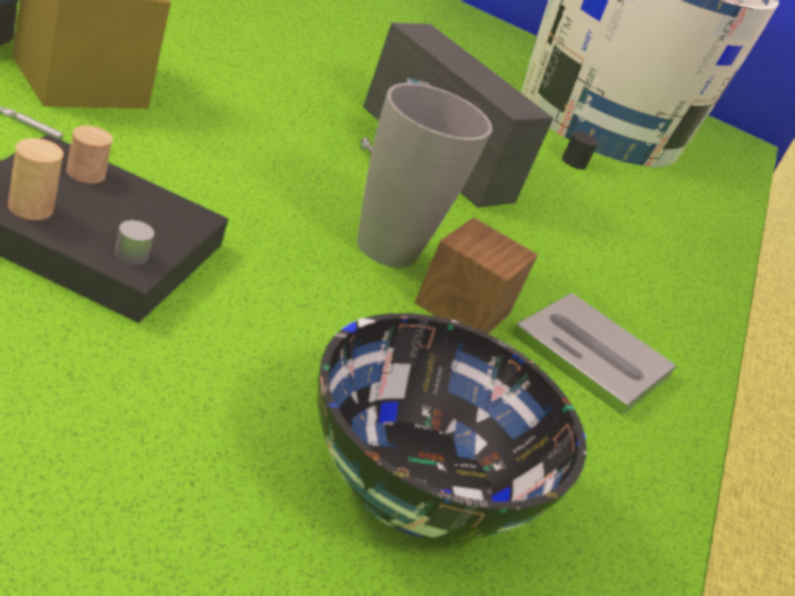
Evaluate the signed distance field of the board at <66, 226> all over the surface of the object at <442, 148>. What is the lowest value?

0.08 metres

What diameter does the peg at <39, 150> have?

0.02 metres

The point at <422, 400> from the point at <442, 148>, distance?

0.14 metres

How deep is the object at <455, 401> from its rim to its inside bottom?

0.04 metres

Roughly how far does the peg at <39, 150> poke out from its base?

0.03 metres

